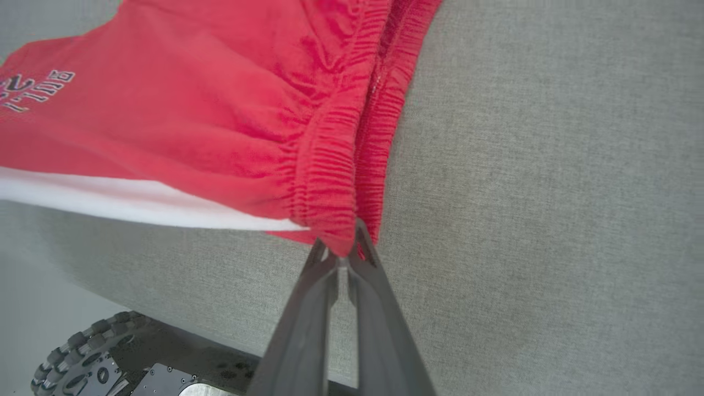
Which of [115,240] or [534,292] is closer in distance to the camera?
[534,292]

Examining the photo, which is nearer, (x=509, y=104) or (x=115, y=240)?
(x=509, y=104)

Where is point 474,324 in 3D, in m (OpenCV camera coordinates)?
(0.068, 0.059, 0.149)

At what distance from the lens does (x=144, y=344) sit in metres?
0.180

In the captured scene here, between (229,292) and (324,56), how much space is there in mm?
159

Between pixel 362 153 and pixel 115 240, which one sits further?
pixel 115 240

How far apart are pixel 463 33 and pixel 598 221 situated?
0.129 m

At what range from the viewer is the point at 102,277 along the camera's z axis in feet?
0.666

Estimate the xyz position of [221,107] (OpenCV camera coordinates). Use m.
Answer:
(-0.073, -0.062, 0.148)

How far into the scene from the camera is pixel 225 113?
147 mm

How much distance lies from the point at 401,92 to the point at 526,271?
4.82 inches

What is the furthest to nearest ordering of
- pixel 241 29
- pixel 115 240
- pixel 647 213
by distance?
1. pixel 115 240
2. pixel 241 29
3. pixel 647 213

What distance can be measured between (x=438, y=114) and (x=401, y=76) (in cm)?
3.2

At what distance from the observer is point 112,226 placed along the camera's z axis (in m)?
0.198

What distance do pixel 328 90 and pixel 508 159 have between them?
4.13 inches

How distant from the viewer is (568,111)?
0.465 ft

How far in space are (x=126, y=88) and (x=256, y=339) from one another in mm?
181

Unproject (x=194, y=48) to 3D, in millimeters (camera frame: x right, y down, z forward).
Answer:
(-97, -104, 160)

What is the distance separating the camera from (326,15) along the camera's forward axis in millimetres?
158

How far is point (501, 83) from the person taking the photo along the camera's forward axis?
0.489 feet

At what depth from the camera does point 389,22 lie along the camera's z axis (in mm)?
157

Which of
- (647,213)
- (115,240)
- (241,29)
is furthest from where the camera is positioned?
(115,240)

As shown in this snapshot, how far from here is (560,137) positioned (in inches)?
5.57
